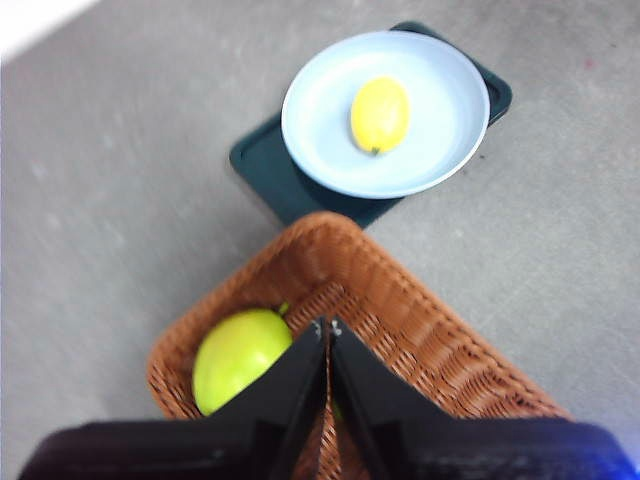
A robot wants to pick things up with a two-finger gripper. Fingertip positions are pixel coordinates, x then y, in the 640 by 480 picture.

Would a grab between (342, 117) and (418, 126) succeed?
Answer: Yes

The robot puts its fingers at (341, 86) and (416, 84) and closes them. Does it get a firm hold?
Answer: No

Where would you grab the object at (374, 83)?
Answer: [[341, 124], [418, 119]]

